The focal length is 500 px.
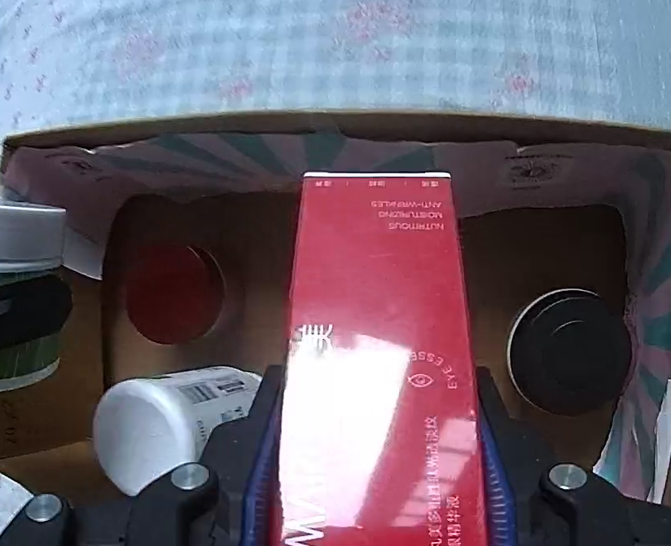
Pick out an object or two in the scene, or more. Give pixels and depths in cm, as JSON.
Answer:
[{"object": "box", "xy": [357, 126], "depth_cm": 16.7}, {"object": "white bottle", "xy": [154, 424], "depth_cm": 17.0}, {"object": "dark round lid", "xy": [569, 350], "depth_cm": 18.6}, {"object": "tall red carton", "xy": [382, 383], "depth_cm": 9.7}]

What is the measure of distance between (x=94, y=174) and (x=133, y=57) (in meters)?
0.115

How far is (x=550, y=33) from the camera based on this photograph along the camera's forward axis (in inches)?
9.32

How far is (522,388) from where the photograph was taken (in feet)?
0.648

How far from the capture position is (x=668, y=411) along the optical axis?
5.56 inches

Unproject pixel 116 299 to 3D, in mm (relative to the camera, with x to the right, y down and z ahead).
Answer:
(-138, 17, 293)

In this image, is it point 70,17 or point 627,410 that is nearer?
point 627,410

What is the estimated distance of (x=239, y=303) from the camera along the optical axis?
27.3 centimetres

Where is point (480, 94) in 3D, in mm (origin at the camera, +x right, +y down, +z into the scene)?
(76, -95, 246)

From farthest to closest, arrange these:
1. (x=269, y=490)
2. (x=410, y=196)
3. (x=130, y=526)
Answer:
(x=410, y=196)
(x=269, y=490)
(x=130, y=526)

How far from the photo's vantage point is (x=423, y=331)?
10.1 centimetres

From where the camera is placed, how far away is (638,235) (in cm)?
19.8

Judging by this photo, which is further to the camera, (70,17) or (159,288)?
(70,17)

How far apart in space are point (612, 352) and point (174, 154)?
8.16 inches

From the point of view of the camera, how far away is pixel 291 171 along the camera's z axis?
0.225 m

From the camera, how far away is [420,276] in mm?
108

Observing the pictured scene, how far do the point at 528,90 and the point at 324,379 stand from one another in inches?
8.30
